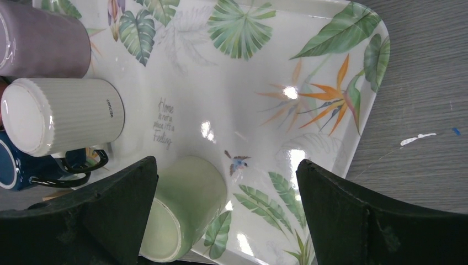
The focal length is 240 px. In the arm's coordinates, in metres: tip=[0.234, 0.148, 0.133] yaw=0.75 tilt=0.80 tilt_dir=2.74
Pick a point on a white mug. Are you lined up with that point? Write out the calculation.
White mug: pixel (62, 112)
Where the gripper would land if it went straight down: (269, 136)
Gap right in the image ≈ -0.198 m
Gap up in the image ≈ 0.026 m
Image right, in the arm's axes = (cos(yaw), sin(yaw)) = (cos(0.75), sin(0.75)) = (0.732, 0.682)
Image up, in the arm's axes = (-sin(yaw), cos(yaw)) = (-0.682, 0.732)
Move = gap right * image right + gap up * image up = -0.198 * (0.732, 0.682) + 0.026 * (-0.682, 0.732) = (-0.163, -0.116) m
Goal = tip + move = (0.234, 0.148) + (-0.163, -0.116) = (0.071, 0.032) m
Length of the move = sqrt((-0.163)^2 + (-0.116)^2) = 0.200 m
Lined up (within 0.02 m)? 0.200 >= 0.02, so no
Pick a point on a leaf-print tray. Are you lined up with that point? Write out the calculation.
Leaf-print tray: pixel (246, 77)
Where the gripper would land if it went straight down: (269, 136)
Gap right in the image ≈ -0.026 m
Gap up in the image ≈ 0.062 m
Image right, in the arm's axes = (cos(yaw), sin(yaw)) = (cos(0.75), sin(0.75)) = (0.732, 0.682)
Image up, in the arm's axes = (-sin(yaw), cos(yaw)) = (-0.682, 0.732)
Move = gap right * image right + gap up * image up = -0.026 * (0.732, 0.682) + 0.062 * (-0.682, 0.732) = (-0.061, 0.028) m
Goal = tip + move = (0.234, 0.148) + (-0.061, 0.028) = (0.173, 0.176) m
Length of the move = sqrt((-0.061)^2 + 0.028^2) = 0.067 m
Lined up (within 0.02 m)? 0.067 >= 0.02, so no
